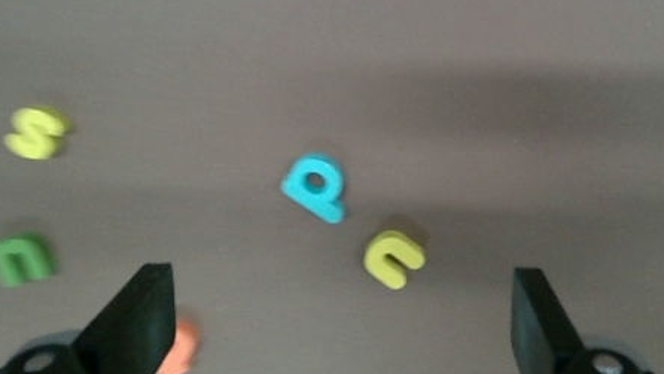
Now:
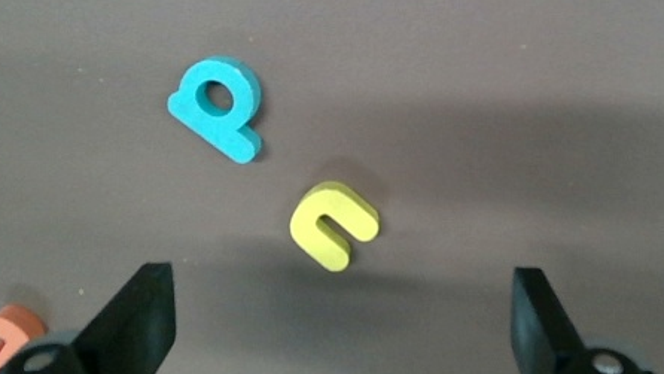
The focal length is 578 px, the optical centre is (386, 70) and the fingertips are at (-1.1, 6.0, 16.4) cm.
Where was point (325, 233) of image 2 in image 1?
[389, 265]
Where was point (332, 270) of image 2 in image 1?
[394, 288]
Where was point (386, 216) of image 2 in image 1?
[430, 252]
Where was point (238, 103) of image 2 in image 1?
[330, 185]
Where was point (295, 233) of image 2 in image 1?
[368, 266]
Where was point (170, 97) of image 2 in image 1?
[282, 183]
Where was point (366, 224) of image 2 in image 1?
[416, 258]
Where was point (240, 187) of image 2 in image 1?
[332, 239]
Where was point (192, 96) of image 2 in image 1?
[298, 181]
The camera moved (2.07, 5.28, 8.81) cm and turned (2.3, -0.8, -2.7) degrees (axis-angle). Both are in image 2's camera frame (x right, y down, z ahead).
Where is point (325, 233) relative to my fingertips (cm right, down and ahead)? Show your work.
In image 1: (389, 265)
Lens distortion: small
Without the rotation = (389, 265) rotated by (-2.3, 0.8, 2.7) degrees = (387, 291)
Disparity in x = 387 - 325 = 62 px
Pixels from centre = 387 - 386 = 1 px
Depth = (focal length × move right - pixels from centre × move ahead) / disparity = (578 × 2.07 - 1 × 8.81) / 62 = (1196.46 - 8.81) / 62 = 1187.65 / 62 = 19.2 cm
Right of the camera = (x - centre x) × depth / focal length = (325 - 386) × 19.2 / 578 = -2.0 cm
Down from the camera = (y - centre y) × depth / focal length = (233 - 70) × 19.2 / 578 = 5.4 cm
Offset = (right, down, depth) - fingertips = (-2.0, 5.4, 19.2) - (-1.1, 6.0, 16.4) = (-0.9, -0.6, 2.8) cm
If I closed now, would that point be between the fingertips? no
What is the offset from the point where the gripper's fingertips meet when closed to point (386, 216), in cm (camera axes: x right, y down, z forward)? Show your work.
In image 1: (430, 252)
Lens distortion: small
Without the rotation = (430, 252) rotated by (-2.3, 0.8, 2.7) degrees = (429, 280)
Disparity in y = 280 - 216 = 64 px
Pixels from centre = 280 - 70 = 210 px
Depth = (focal length × move down - pixels from centre × move ahead) / disparity = (578 × 5.28 - 210 × 8.81) / 64 = (3051.84 - 1850.1) / 64 = 1201.74 / 64 = 18.8 cm
Right of the camera = (x - centre x) × depth / focal length = (386 - 386) × 18.8 / 578 = 0.0 cm
Down from the camera = (y - centre y) × depth / focal length = (216 - 70) × 18.8 / 578 = 4.7 cm
Offset = (right, down, depth) - fingertips = (0.0, 4.7, 18.8) - (-1.1, 6.0, 16.4) = (1.1, -1.3, 2.4) cm
If I closed now, would that point be between the fingertips? no
